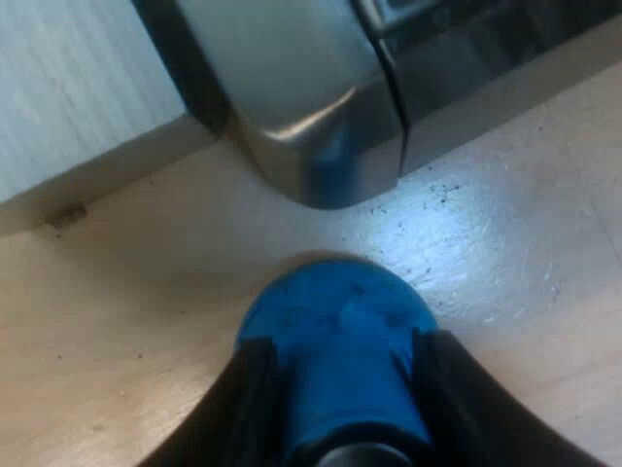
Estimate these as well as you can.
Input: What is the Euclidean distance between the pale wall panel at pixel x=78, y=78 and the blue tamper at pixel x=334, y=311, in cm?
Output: 6.4 cm
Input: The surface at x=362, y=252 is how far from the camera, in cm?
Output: 14.3 cm
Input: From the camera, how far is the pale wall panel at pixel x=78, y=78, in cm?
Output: 8.5 cm
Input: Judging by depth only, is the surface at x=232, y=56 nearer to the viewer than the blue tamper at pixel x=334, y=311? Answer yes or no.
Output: Yes
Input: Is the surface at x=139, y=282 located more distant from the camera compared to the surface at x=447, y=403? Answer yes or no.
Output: Yes
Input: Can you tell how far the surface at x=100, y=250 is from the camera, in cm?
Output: 13.8 cm
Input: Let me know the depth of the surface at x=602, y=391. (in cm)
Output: 15.2 cm
